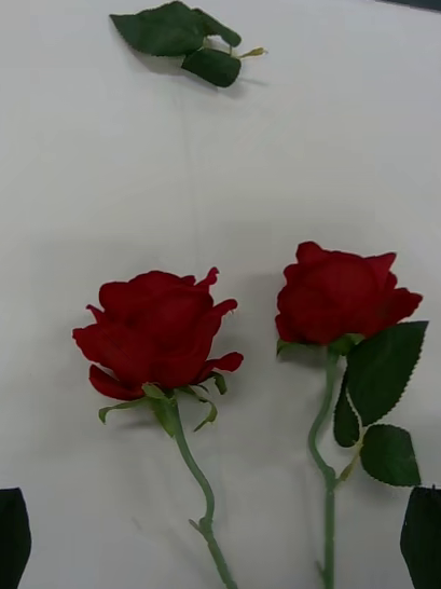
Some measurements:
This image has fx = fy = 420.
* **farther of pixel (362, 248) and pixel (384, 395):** Pixel (362, 248)
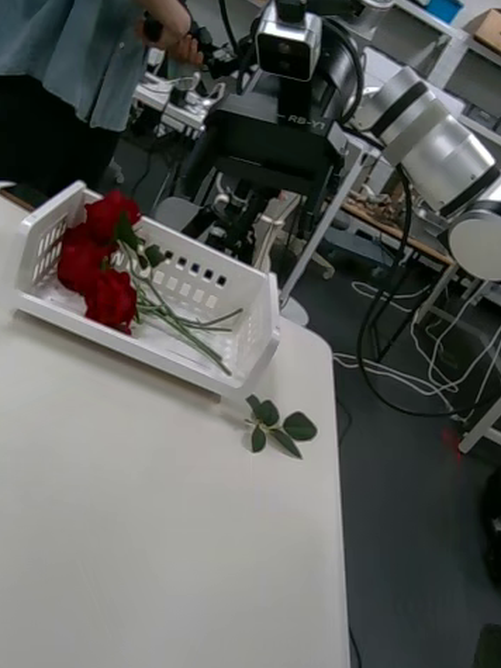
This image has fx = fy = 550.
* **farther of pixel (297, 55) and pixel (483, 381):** Pixel (483, 381)
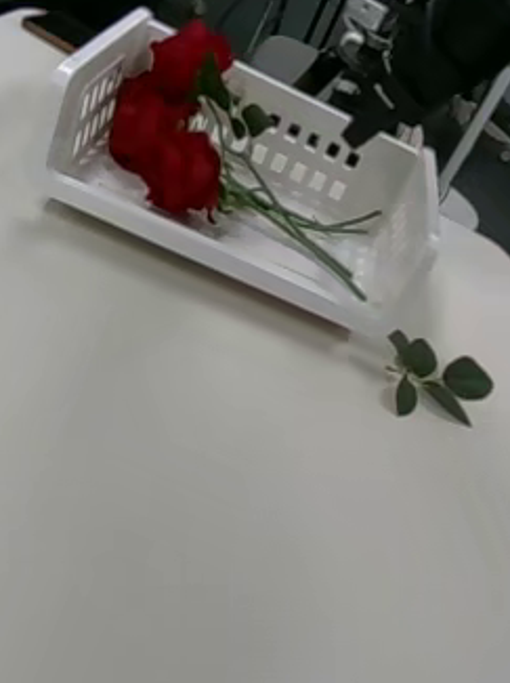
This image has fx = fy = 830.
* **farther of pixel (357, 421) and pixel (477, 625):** Pixel (357, 421)
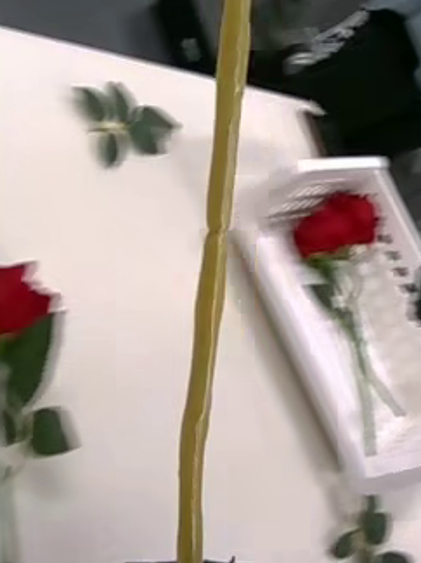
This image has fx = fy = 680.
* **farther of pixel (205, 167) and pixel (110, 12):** Pixel (110, 12)
